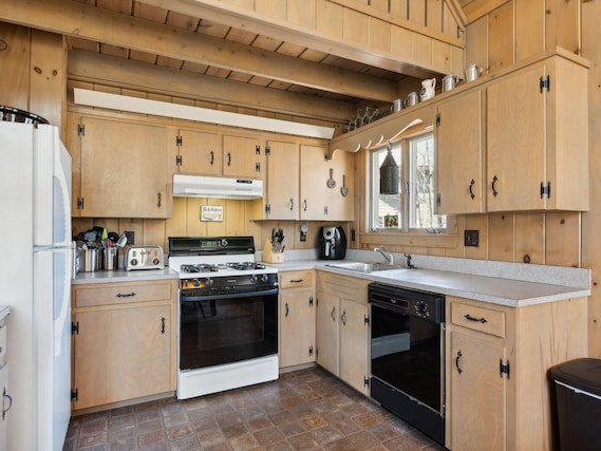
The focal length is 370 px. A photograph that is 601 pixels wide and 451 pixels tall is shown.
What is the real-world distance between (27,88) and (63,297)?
56.8 inches

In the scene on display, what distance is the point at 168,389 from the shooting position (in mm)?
2747

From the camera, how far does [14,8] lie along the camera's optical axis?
84.5 inches

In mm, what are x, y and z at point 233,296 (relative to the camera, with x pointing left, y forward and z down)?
(515, 2875, 548)

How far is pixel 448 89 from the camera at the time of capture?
2495mm

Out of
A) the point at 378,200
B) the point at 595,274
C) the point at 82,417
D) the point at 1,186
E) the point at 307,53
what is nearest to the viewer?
the point at 1,186

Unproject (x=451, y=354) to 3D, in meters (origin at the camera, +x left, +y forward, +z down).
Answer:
(-0.83, 2.01, 0.71)

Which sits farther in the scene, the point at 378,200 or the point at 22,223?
the point at 378,200

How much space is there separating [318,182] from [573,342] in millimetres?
2461

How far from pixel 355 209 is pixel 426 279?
1671mm

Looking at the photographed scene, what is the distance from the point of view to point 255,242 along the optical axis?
3703 millimetres

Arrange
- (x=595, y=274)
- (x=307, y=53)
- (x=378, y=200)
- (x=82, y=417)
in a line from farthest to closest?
(x=378, y=200), (x=307, y=53), (x=82, y=417), (x=595, y=274)

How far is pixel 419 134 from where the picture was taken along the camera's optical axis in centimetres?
316

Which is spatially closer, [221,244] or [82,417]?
[82,417]

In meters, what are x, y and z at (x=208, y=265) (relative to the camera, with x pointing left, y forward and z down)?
(0.80, 3.22, 0.35)

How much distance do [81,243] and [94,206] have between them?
0.29m

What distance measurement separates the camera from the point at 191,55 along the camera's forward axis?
2697mm

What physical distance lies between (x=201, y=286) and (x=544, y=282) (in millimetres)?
2274

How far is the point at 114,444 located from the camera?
2218 millimetres

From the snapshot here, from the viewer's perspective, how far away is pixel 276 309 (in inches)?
121

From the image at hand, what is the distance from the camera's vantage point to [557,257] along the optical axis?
6.96 ft

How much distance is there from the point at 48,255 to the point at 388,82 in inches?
120

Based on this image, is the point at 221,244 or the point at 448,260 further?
the point at 221,244
